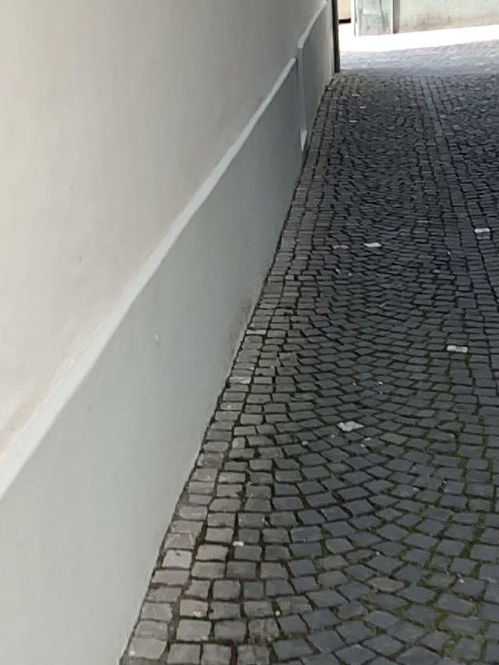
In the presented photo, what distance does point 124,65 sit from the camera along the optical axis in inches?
126

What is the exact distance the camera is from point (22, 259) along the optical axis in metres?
2.35

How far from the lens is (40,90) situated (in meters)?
2.46

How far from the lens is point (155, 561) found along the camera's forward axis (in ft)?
10.7

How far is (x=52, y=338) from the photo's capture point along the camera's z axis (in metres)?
2.53

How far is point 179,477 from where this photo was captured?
3.66m

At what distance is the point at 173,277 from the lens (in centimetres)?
366

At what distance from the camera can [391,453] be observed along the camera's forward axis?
3.95 meters

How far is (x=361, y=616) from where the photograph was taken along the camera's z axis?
3.05 m
